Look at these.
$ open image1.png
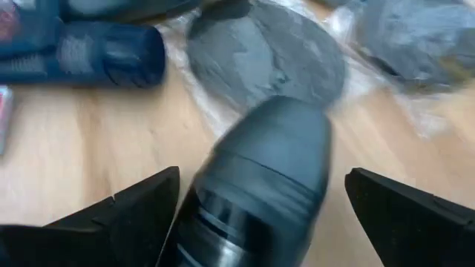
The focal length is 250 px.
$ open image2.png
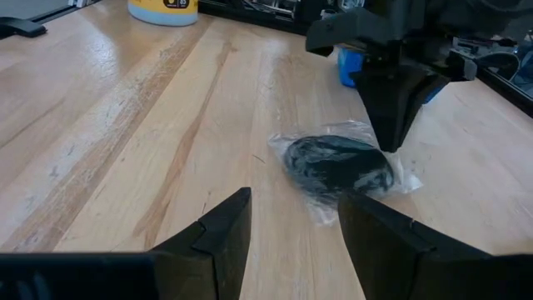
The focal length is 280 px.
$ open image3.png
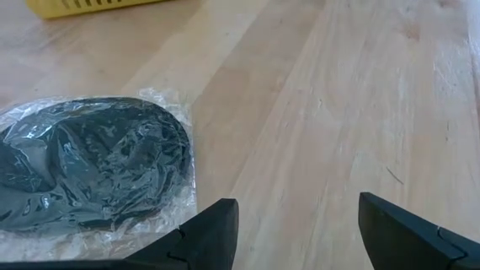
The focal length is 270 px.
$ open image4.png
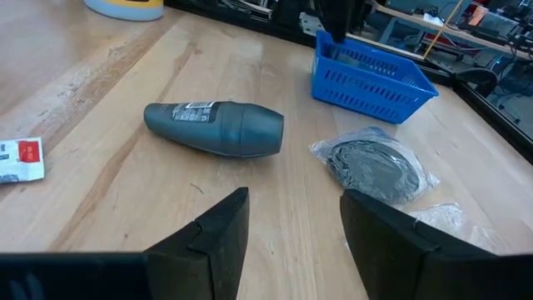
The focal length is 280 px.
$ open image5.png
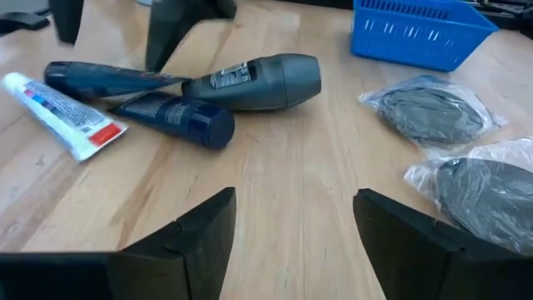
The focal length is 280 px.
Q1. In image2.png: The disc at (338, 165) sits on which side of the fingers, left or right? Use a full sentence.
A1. Horizontally, the disc at (338, 165) is offset from the gripper to the right.

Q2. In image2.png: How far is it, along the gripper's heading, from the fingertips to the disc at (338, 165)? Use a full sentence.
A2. Counting only the direction the gripper points, the disc at (338, 165) is ahead of the jaw tips by 4.3 inches.

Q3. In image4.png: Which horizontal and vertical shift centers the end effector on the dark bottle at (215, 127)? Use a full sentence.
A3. Along its own axes, the gripper should go toward the dark bottle at (215, 127) by 1.9 inches to the left and 0.1 inches up.

